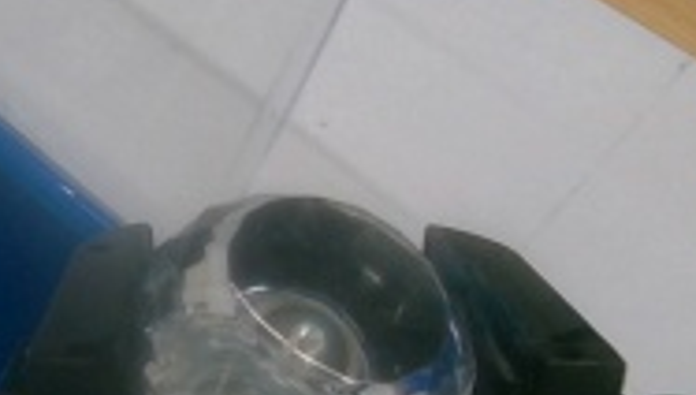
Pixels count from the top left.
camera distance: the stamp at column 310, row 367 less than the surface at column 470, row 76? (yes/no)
yes
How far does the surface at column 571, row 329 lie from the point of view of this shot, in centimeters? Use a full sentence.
The distance between the lens and the surface at column 571, row 329 is 8.5cm.
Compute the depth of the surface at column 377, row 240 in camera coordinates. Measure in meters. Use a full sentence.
The distance between the lens and the surface at column 377, row 240 is 0.095m.
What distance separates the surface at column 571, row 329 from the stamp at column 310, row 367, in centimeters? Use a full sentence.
The vector from the surface at column 571, row 329 to the stamp at column 310, row 367 has a length of 2.6cm.
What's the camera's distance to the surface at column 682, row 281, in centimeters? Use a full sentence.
Relative to the camera, the surface at column 682, row 281 sits at a depth of 25.0cm.
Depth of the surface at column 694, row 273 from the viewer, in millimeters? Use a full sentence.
The distance between the lens and the surface at column 694, row 273 is 254mm.
